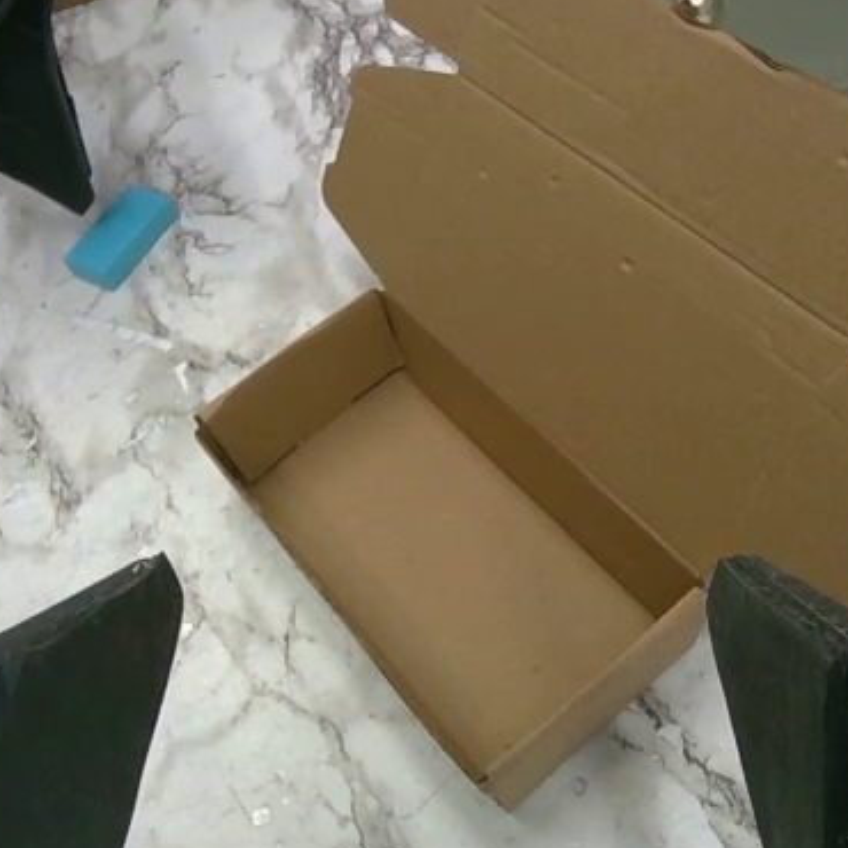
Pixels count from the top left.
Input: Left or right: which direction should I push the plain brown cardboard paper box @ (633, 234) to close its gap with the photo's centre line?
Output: Left
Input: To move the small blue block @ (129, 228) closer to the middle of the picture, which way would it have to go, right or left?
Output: Right
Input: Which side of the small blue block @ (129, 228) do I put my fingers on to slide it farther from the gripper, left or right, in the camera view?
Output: Right
